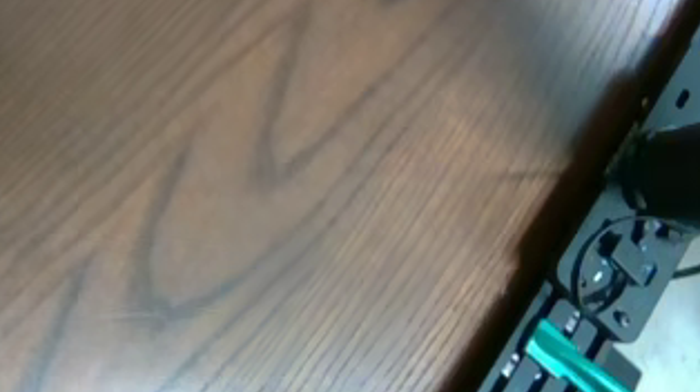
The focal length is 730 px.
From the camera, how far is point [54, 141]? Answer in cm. About 34.5 centimetres.
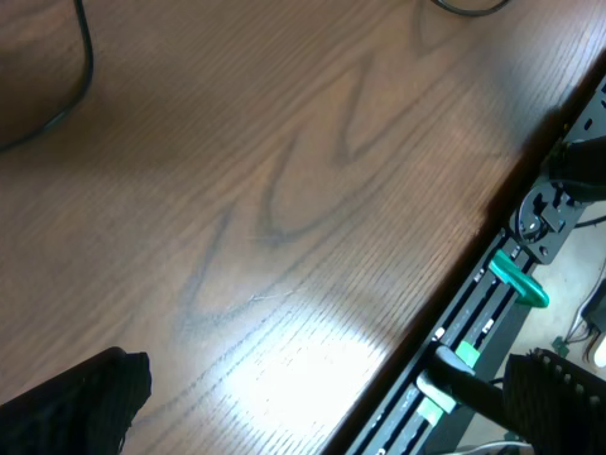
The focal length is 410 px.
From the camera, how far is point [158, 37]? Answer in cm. About 33.2 centimetres.
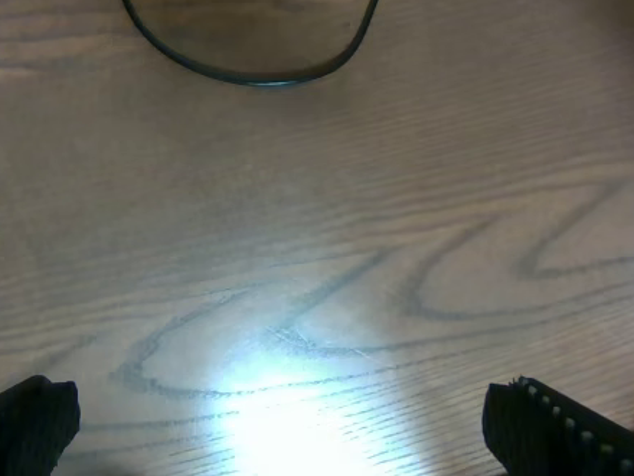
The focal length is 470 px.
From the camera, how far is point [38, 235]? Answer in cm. About 30.4 centimetres.
